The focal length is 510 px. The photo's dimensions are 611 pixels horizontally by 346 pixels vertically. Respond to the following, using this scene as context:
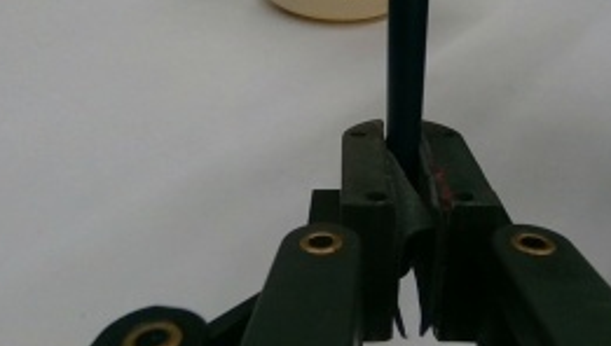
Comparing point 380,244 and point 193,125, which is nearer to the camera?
point 380,244

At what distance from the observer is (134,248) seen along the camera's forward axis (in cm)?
17.0

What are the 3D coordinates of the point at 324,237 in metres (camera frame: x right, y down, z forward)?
(0.003, 0.009, 0.073)

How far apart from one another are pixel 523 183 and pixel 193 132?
137 mm

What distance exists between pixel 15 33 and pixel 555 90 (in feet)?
0.954

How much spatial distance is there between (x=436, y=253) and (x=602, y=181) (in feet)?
0.501

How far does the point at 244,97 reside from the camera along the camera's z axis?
0.785ft

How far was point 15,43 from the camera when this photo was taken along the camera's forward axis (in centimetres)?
27.7

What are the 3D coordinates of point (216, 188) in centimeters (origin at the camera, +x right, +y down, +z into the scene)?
(-3.2, 0.5, 19.2)

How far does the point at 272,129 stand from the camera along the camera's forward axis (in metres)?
0.220

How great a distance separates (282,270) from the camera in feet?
0.220

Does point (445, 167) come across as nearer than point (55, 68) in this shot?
Yes

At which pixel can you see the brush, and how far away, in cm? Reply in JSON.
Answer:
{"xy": [408, 1], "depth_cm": 7.4}

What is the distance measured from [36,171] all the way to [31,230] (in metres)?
0.031

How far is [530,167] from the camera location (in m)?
0.203

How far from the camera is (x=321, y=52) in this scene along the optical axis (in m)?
0.274

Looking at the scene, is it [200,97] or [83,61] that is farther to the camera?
[83,61]

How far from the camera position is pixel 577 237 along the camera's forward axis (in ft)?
0.567
